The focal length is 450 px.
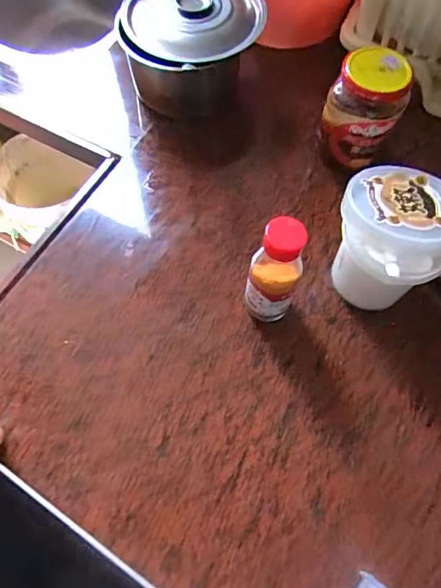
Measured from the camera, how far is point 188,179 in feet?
1.72

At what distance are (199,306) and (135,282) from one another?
75 mm

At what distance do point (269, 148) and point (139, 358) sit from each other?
33.9 centimetres

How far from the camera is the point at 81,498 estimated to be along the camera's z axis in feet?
1.29

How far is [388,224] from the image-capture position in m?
0.36

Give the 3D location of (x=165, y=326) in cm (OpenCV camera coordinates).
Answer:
(-5.6, 3.3, 46.1)

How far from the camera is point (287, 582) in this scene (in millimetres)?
369

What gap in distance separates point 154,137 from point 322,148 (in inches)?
8.20

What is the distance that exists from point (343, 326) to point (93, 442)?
0.26 m

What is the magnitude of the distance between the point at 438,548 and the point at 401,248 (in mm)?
255

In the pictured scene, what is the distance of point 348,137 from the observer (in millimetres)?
479

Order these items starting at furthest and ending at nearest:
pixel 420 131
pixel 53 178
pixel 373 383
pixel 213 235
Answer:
pixel 53 178 → pixel 420 131 → pixel 213 235 → pixel 373 383

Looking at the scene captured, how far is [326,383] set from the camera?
0.43m

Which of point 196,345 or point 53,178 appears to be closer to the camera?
point 196,345

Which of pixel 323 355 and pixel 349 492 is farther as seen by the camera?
pixel 323 355

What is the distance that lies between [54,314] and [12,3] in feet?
3.07

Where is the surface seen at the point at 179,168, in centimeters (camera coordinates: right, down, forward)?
(-4.9, -14.9, 53.1)

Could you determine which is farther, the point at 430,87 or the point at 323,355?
the point at 430,87

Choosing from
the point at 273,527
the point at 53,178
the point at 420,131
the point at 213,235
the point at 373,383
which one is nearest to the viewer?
the point at 273,527

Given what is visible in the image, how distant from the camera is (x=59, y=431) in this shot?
414 mm

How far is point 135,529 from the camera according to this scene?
1.257ft

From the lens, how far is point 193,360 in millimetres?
444

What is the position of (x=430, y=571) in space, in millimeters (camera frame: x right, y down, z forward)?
(173, 228, 377)
